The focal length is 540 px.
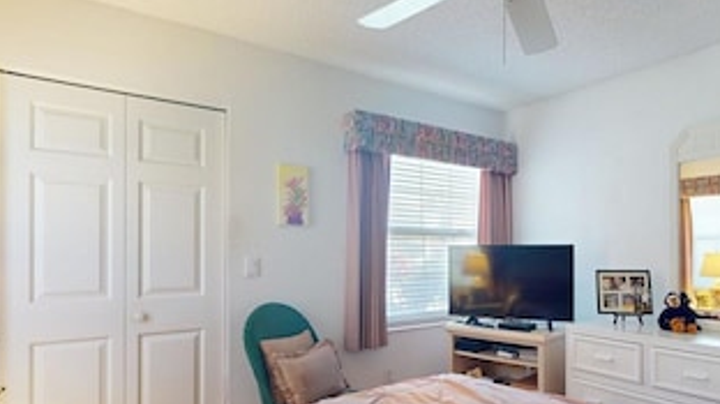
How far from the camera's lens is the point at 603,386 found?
264cm

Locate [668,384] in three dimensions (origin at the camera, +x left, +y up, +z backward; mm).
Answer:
(-1501, -887, -2330)

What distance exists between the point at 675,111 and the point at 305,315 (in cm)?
249

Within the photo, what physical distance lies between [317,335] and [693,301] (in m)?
2.19

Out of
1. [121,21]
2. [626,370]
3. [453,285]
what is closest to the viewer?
[626,370]

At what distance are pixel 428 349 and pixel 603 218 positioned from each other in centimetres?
151

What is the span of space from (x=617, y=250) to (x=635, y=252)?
138 millimetres

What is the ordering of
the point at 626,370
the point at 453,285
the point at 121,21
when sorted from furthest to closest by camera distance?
1. the point at 453,285
2. the point at 121,21
3. the point at 626,370

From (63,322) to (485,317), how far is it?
88.5 inches

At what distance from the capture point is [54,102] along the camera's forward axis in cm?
286

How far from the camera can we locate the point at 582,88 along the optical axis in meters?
3.55

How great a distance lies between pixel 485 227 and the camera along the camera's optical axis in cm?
397

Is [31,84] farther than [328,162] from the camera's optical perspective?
No

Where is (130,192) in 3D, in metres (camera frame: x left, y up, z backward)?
(1.05, 0.02, -2.97)

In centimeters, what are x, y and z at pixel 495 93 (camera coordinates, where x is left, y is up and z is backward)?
(-100, 76, -383)

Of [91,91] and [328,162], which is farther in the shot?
[328,162]

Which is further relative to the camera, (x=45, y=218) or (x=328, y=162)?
(x=328, y=162)

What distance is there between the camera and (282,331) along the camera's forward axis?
311 centimetres

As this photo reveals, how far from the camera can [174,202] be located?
305 centimetres

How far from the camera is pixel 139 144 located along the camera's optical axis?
300 centimetres

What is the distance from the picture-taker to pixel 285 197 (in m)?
3.30

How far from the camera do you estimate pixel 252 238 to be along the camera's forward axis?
127 inches

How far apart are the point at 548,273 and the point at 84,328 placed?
2.43 metres
